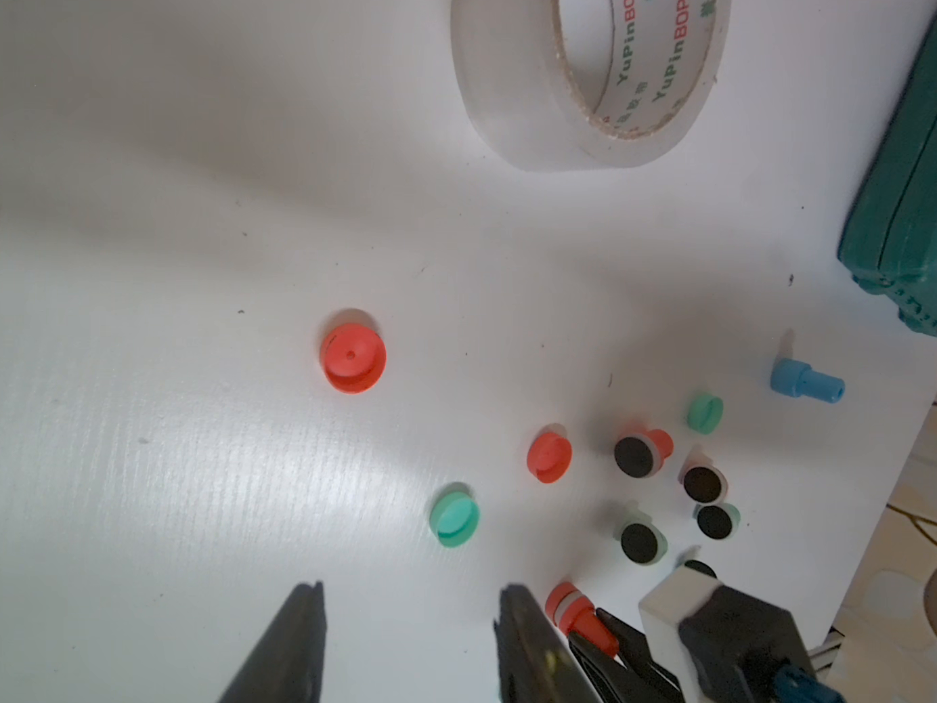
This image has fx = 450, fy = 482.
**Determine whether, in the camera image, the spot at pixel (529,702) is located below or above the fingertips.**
below

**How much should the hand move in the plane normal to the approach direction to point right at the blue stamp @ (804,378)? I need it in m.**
right 0.289m / down 0.079m

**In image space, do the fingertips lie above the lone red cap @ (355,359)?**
no

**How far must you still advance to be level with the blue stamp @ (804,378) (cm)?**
about 22.7cm

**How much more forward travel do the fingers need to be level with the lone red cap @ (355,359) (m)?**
about 0.103m

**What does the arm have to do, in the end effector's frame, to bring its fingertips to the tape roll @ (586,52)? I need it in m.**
right 0.077m / up 0.108m / forward 0.173m

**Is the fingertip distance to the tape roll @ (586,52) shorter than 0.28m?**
yes

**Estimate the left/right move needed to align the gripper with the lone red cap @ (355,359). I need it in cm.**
left 2.4cm

